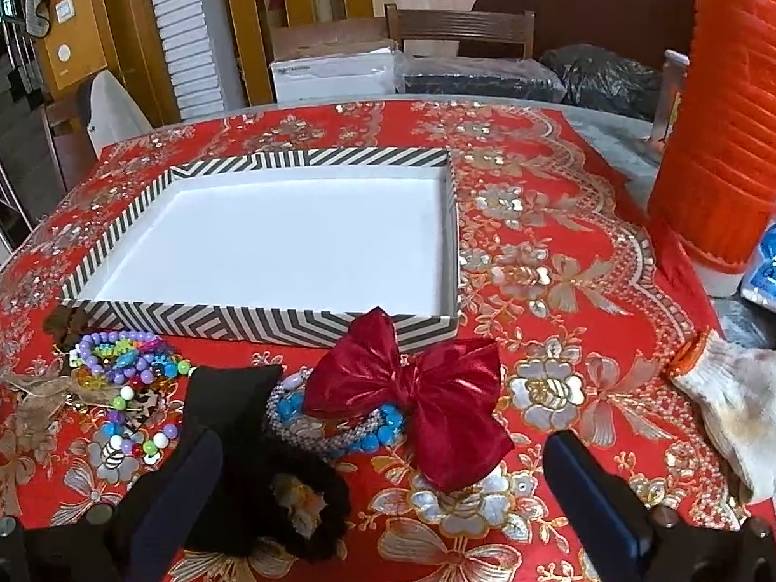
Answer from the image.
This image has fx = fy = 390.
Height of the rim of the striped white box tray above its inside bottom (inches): 1.4 in
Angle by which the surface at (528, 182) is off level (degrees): 0 deg
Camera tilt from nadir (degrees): 46 deg
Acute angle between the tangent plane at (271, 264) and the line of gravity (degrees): 89 deg
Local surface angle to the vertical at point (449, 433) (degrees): 80 deg
